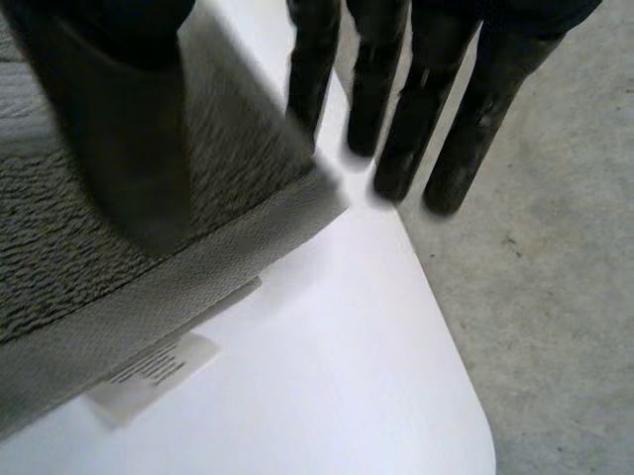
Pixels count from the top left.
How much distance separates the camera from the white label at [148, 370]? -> About 15.1 centimetres.
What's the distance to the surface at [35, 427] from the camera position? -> It's 11.7 centimetres away.
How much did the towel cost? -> I can't tell the towel's price from this photo.
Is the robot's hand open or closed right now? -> It's open.
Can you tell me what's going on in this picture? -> A black robotic hand hovers over a grey towel with a white tag, lying on a white table above a mottled grey floor.
